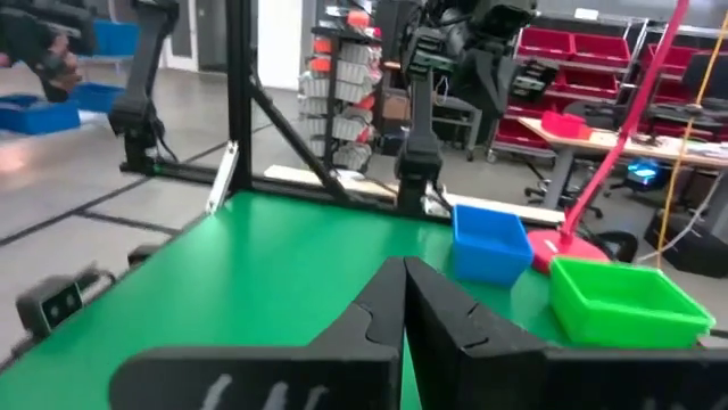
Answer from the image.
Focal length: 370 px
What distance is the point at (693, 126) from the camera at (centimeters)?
292.4
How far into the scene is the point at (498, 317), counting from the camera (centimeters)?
6.8
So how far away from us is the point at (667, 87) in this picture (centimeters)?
371.6
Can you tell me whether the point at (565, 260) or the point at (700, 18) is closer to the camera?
point at (565, 260)
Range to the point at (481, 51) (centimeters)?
40.7
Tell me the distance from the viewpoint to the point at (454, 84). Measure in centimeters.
43.5
